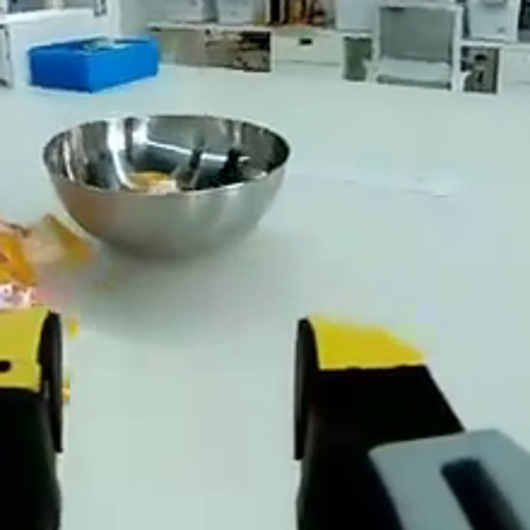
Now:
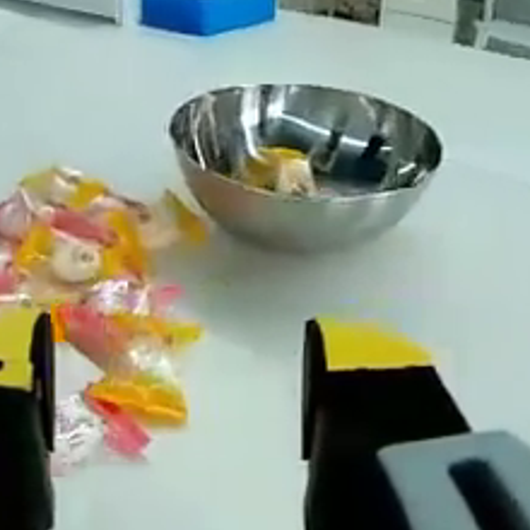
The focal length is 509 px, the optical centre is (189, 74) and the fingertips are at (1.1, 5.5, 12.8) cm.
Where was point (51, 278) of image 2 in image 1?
out of view
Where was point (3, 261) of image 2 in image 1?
out of view
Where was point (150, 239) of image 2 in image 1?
[34, 254]
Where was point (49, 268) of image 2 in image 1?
out of view
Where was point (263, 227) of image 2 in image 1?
[134, 232]
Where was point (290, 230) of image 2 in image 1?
[158, 233]
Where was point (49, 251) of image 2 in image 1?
out of view
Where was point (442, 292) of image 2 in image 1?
[328, 292]
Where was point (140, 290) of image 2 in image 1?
[25, 293]
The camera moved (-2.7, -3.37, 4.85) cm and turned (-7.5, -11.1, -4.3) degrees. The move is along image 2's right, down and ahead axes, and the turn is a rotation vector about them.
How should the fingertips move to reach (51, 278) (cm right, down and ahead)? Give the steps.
In image 1: out of view, so can't triangulate
Depth by eye ≈ 30.9 cm
Right of the camera ≈ -9.1 cm
Down from the camera ≈ 13.5 cm
From the fingertips = (right, down, depth) - fingertips = (-9.1, 13.5, 30.9) - (1.1, 5.5, 12.8) = (-10.2, 8.0, 18.1) cm
If I closed now, would that point be between the fingertips? no
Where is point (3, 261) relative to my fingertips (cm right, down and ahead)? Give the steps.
In image 1: out of view, so can't triangulate
Depth by eye ≈ 30.7 cm
Right of the camera ≈ -12.4 cm
Down from the camera ≈ 12.5 cm
From the fingertips = (right, down, depth) - fingertips = (-12.4, 12.5, 30.7) - (1.1, 5.5, 12.8) = (-13.5, 7.0, 17.9) cm
If I closed now, would that point be between the fingertips? no
